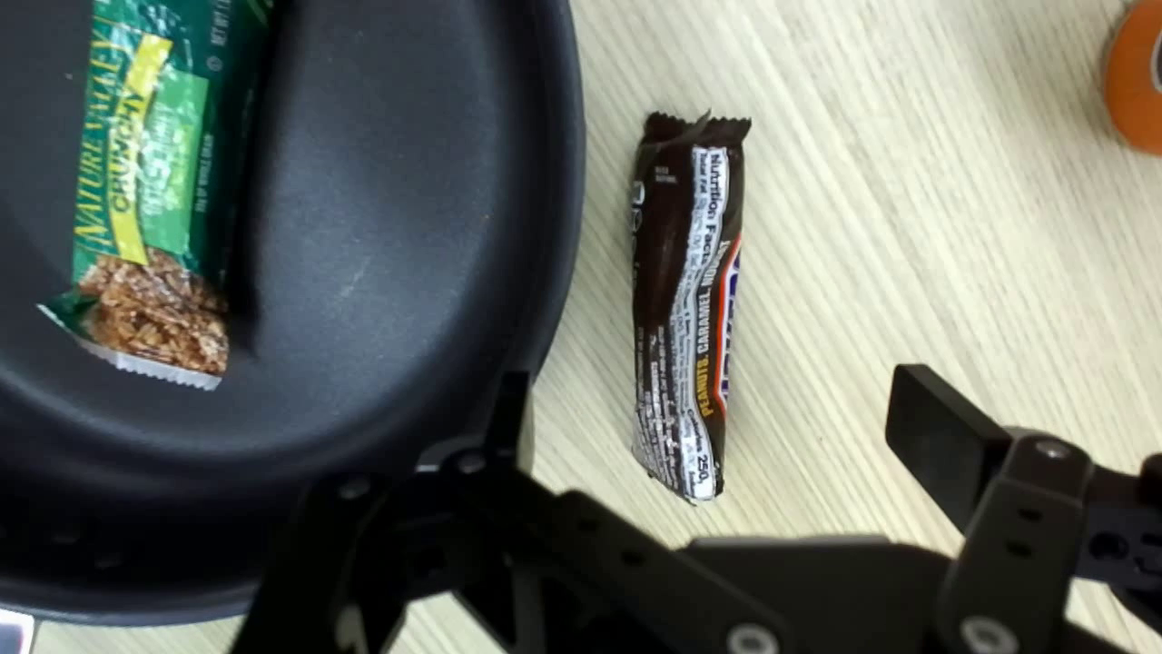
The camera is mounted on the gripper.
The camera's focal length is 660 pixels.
[request] Give me the longest visible dimension of the peanut-caramel candy bar. Report lengths in cm.
[reply] About 11.6cm
[request] How far into the scene is the peanut-caramel candy bar, counting from the camera (cm)?
[reply] About 20.5cm
